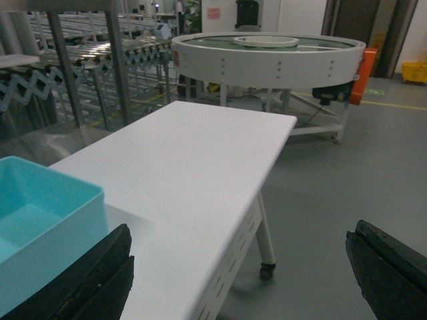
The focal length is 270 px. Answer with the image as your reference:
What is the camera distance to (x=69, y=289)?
6.9cm

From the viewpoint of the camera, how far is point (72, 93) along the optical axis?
143.4cm

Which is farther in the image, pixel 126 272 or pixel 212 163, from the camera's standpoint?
pixel 212 163

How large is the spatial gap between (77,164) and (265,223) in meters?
0.719

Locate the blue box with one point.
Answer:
[40,230]

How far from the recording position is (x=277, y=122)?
0.871m

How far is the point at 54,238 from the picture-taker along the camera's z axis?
318 mm

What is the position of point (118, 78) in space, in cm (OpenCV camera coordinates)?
(-45.8, -40.6, 123.2)

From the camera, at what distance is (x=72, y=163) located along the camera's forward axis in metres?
0.656

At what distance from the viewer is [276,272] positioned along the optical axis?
1.251 metres

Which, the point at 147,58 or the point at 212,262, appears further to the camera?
the point at 147,58

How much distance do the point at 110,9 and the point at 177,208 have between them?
1.017m

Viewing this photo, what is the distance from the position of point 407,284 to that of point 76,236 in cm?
36.8

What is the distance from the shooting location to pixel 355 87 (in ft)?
6.705

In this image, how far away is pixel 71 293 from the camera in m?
0.069

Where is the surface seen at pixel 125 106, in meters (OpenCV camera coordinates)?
(-0.447, -0.290, 1.290)

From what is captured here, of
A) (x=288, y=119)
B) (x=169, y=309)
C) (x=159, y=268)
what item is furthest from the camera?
(x=288, y=119)

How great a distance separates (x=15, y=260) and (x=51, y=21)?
1382 millimetres
